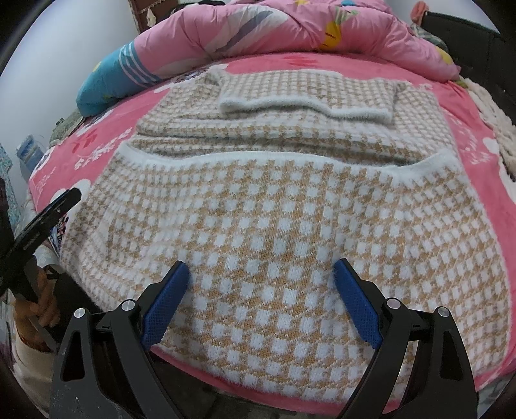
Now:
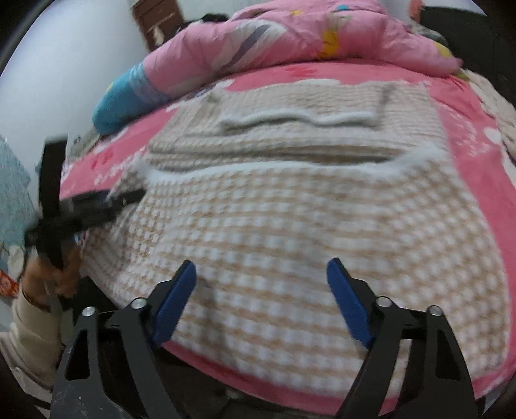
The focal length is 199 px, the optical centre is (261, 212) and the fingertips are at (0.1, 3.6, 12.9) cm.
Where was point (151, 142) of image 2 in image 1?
[140, 123]
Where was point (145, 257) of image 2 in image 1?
[136, 257]
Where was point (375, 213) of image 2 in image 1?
[397, 218]
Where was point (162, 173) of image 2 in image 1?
[152, 157]
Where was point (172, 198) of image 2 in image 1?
[167, 188]
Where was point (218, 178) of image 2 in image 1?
[225, 167]
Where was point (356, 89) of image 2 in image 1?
[367, 84]
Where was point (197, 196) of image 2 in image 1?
[200, 187]
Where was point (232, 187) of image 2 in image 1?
[245, 180]
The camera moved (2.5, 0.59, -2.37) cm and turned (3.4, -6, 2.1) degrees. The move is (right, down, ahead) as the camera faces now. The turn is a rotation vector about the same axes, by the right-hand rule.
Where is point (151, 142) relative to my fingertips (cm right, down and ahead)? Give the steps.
Match in image 1: (140, 123)
Lens distortion: too large to triangulate
Depth by eye ~ 26.4 cm
Right of the camera ~ -17.1 cm
Down from the camera ~ -10.9 cm
From the fingertips = (right, down, depth) - fingertips = (-17.1, -10.9, 26.4) - (0.1, 3.6, 12.9) = (-17.2, -14.5, 13.5) cm
Between the fingers? no
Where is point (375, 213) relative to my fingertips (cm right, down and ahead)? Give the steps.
Match in image 1: (397, 218)
Lens distortion: too large to triangulate
Depth by eye ~ 13.4 cm
Right of the camera ~ 8.8 cm
Down from the camera ~ 0.1 cm
From the fingertips = (right, down, depth) - fingertips = (8.8, 0.1, 13.4) - (0.1, 3.6, 12.9) = (8.7, -3.5, 0.5) cm
Between the fingers? no
